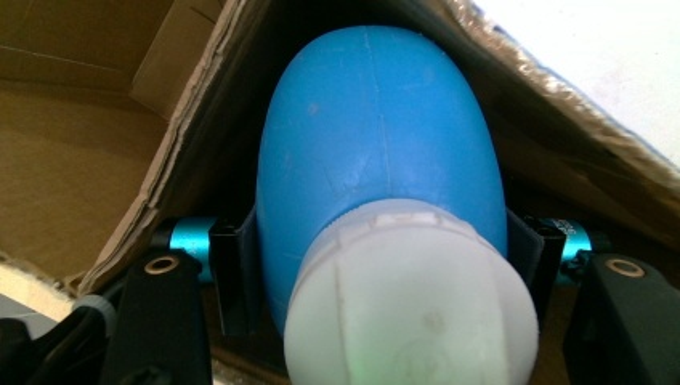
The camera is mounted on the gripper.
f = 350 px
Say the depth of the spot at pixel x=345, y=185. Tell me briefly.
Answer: About 73 millimetres.
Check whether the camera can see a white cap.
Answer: yep
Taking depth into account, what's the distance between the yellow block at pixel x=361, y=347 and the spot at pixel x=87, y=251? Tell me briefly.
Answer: I don't see a yellow block.
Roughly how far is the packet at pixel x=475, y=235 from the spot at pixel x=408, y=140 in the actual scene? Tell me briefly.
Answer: I can't spot any packet.
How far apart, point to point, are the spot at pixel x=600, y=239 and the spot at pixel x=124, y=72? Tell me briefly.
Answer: About 248 millimetres apart.
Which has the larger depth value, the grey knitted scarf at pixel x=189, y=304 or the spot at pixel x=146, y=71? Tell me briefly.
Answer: I can't tell, because I don't see any grey knitted scarf.
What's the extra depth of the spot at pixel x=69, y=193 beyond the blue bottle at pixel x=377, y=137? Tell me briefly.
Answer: I'd say 34 millimetres.
